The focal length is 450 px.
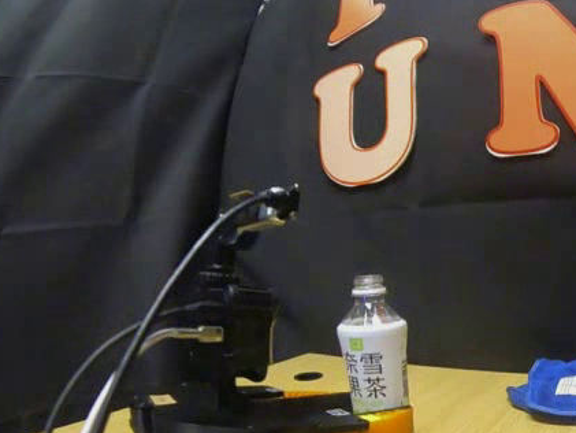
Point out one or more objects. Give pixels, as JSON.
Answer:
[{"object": "water bottle", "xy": [376, 384]}]

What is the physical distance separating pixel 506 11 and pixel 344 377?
0.775 meters

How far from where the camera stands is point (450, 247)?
0.676m

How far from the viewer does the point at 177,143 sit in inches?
44.69

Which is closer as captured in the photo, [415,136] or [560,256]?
[560,256]

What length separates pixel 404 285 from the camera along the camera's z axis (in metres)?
0.750

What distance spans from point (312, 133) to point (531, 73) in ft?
1.645

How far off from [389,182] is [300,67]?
0.492 m

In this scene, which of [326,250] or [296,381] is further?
[326,250]

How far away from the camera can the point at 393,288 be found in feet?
2.524

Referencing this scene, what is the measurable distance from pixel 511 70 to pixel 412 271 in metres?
0.423

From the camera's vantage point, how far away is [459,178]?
0.668 metres

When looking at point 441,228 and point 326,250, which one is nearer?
point 441,228

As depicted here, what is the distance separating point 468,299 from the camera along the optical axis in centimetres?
64.9

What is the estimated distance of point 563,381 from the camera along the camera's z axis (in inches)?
17.62

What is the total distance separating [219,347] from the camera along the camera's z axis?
258mm

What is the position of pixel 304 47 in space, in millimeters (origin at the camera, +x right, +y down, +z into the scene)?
(-10, -492, 1084)

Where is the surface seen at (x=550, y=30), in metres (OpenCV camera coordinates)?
(0.353, -0.357, 0.551)
